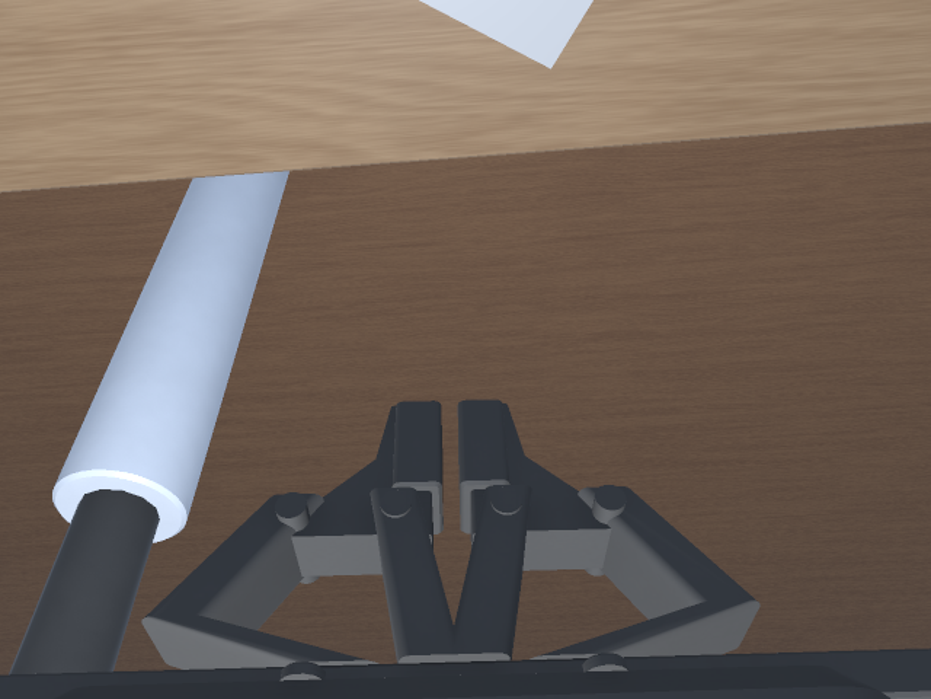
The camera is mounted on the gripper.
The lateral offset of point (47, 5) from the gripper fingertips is sixteen centimetres to the left.
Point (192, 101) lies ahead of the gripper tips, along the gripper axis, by twenty-four centimetres.
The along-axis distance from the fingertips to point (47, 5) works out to twenty-five centimetres.
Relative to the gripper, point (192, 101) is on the left.
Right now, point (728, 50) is twenty-seven centimetres from the gripper tips.
